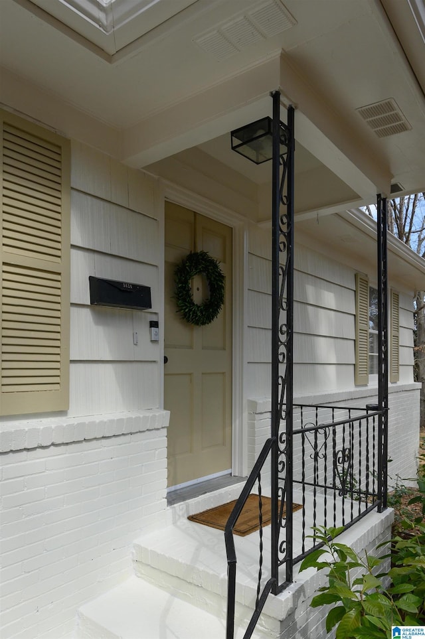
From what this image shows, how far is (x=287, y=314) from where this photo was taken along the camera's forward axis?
7.02 feet

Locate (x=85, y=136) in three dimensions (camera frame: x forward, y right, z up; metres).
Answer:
(2.46, -0.69, 0.99)

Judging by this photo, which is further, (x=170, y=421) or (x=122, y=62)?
(x=170, y=421)

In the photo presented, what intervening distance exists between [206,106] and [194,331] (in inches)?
60.4

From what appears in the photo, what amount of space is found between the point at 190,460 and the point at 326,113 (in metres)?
2.35

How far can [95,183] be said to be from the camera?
2.50m

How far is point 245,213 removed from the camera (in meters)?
3.73

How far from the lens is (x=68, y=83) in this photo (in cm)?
221

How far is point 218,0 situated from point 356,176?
1.51 meters

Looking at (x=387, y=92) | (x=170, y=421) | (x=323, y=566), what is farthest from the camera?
(x=170, y=421)

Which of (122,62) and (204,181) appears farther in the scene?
(204,181)

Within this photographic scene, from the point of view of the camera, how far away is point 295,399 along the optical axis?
4.30 metres

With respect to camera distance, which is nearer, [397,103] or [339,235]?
[397,103]

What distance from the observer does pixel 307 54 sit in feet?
6.65

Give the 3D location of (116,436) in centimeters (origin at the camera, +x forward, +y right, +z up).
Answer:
(244, -51, -63)

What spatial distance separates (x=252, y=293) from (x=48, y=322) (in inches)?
77.3

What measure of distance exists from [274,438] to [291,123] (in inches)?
57.6

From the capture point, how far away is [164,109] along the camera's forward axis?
2.44 metres

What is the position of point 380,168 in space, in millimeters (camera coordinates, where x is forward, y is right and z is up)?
(3088, 1140, 1021)

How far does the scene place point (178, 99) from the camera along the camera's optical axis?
2.36m

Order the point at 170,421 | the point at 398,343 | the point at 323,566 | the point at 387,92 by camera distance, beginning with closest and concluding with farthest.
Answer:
the point at 323,566 → the point at 387,92 → the point at 170,421 → the point at 398,343

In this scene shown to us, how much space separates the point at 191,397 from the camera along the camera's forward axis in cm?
325

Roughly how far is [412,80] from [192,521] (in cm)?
267
